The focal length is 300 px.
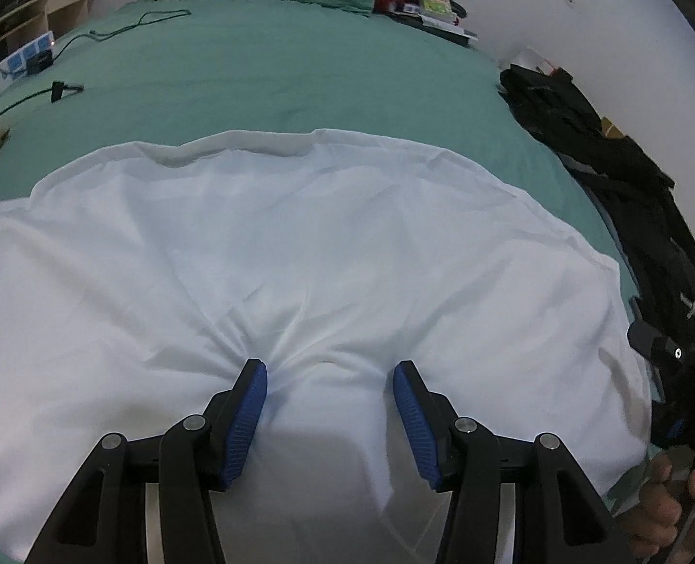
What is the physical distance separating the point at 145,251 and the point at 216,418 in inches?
3.69

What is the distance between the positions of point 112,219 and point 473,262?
20.7 cm

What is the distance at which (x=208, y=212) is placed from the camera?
144 millimetres

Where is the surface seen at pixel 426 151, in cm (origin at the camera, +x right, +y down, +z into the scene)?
(6.4, -10.5, 21.8)

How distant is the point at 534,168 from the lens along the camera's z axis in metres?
0.327

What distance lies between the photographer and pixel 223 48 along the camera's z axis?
0.938ft

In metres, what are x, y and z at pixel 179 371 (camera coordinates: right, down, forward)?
(-0.067, 0.036, 0.103)

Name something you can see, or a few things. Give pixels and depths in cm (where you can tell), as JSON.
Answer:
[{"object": "bed", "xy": [261, 80], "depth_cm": 24.7}, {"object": "black cable", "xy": [57, 91]}]

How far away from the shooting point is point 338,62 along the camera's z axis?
12.78 inches

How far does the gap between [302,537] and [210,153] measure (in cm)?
21.6

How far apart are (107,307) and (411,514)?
16.1 centimetres

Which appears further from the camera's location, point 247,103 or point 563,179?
point 563,179

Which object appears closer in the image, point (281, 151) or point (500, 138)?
point (281, 151)

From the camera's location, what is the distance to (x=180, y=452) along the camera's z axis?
57 mm

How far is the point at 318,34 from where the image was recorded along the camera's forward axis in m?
0.401

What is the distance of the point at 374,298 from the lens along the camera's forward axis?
0.141 meters

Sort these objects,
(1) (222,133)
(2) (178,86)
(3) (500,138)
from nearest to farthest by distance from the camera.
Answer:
1. (1) (222,133)
2. (2) (178,86)
3. (3) (500,138)

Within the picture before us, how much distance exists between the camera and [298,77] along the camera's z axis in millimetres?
267
